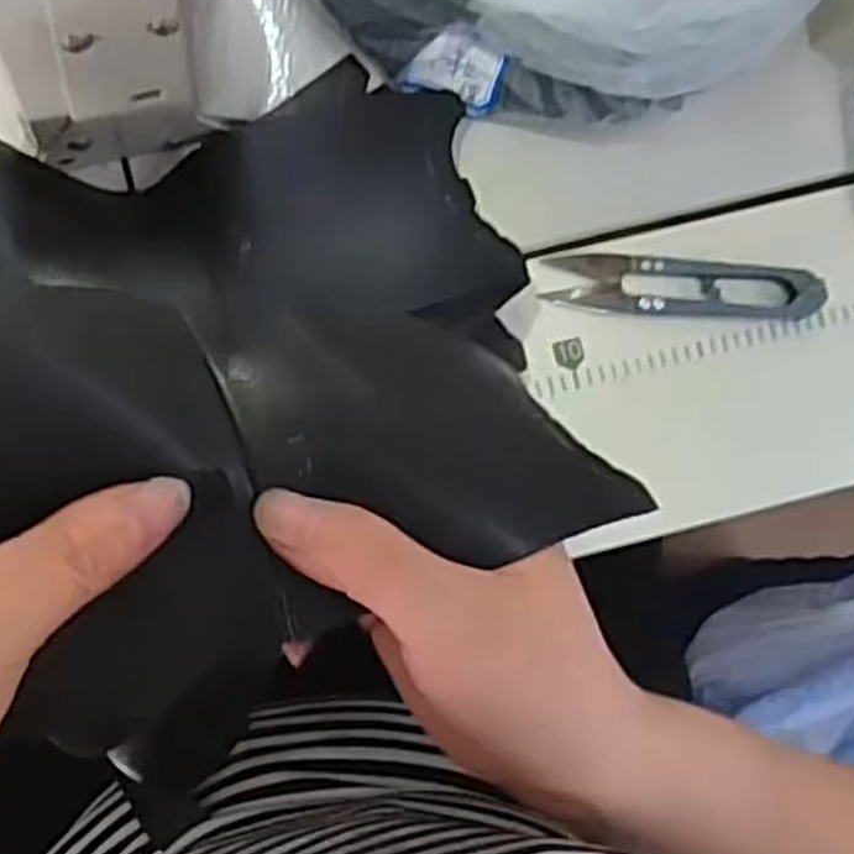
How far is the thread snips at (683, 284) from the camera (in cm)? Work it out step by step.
Edges: (544, 266), (825, 286)
Physical span ~ 10.6 cm
Span in pixels = sqrt((825 - 544)**2 + (286 - 266)**2) = 282 px
Focal length ~ 950 px
Distance from the camera = focal length * physical span / span in pixels = 950 * 10.6 / 282 = 35.7 cm
